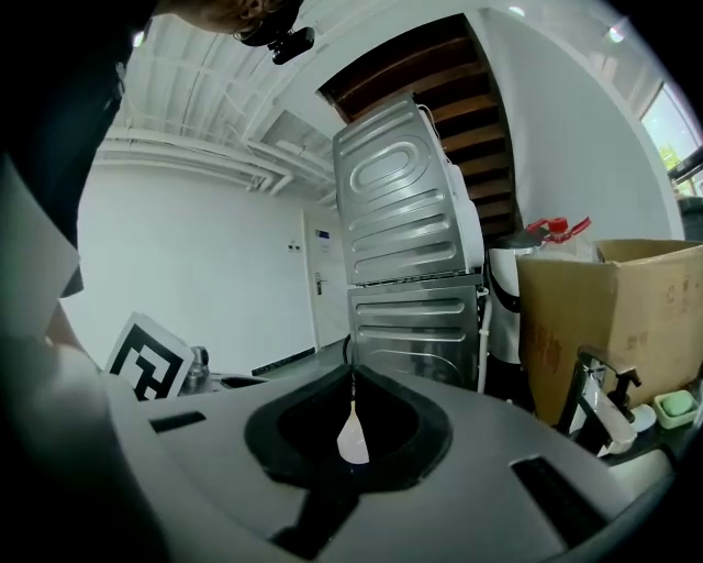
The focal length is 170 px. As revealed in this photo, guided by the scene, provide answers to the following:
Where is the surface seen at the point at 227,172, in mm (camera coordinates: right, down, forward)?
(-1444, -1264, 1434)

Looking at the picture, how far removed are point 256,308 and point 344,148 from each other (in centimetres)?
173.8

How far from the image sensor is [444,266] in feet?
1.59

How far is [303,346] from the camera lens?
2101 mm

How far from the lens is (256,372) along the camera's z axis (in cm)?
156.3

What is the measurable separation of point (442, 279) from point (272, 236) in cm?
202.7

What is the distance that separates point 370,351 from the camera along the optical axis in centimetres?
66.7

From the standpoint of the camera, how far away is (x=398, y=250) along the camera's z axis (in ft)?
1.89

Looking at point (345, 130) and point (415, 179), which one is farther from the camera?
point (345, 130)

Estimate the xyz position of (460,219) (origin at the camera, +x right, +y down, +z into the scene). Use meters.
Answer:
(0.344, -0.200, 0.460)

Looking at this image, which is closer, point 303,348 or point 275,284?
point 275,284

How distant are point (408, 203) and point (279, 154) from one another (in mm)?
1647

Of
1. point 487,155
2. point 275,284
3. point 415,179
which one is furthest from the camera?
point 275,284

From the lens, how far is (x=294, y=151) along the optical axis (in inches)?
55.82

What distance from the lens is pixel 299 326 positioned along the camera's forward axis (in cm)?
209.7

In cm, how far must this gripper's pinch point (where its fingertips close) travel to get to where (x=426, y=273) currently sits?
48.8

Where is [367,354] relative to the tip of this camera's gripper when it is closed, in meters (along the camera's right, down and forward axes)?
(0.067, 0.260, 0.571)

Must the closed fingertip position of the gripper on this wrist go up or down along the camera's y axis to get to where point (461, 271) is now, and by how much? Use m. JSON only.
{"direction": "up", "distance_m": 0.086}

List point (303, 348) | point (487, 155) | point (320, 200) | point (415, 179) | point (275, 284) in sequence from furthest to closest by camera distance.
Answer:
point (320, 200)
point (303, 348)
point (275, 284)
point (487, 155)
point (415, 179)

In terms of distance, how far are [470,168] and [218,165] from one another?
102.99 inches

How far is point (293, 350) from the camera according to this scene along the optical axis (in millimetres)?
1985

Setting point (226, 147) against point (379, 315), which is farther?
point (226, 147)

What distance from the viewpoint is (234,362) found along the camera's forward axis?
1.43m

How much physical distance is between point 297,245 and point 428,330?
208.7 centimetres

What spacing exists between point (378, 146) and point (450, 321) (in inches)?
28.97

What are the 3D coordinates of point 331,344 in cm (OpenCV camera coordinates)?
(-34.2, 97.1, 245.7)

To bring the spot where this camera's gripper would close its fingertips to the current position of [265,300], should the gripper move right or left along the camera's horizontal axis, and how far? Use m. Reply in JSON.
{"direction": "left", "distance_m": 1.016}
